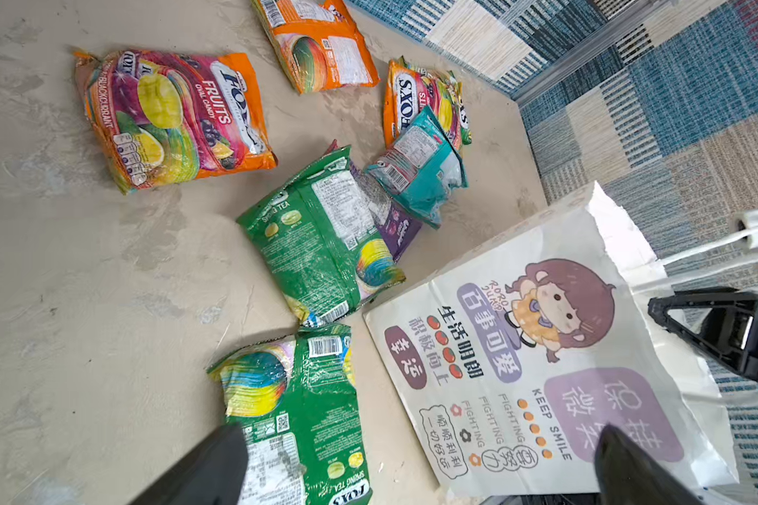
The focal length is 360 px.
Question: If each object's y is its pixel distance from the top edge of the image, which is nearer zero, the multicolour lemon-and-blackcurrant snack packet at 172,108 or the green snack packet at 288,382?
Answer: The multicolour lemon-and-blackcurrant snack packet

Question: Which appears later when sweeping across the photo from left to right, the green snack packet at 288,382 or the multicolour lemon-and-blackcurrant snack packet at 172,108?
Answer: The green snack packet

Question: If you cropped inward from the left edge of this photo, which would be cut off first, the multicolour lemon-and-blackcurrant snack packet at 172,108 or the green snack packet at 288,382?
Answer: The multicolour lemon-and-blackcurrant snack packet

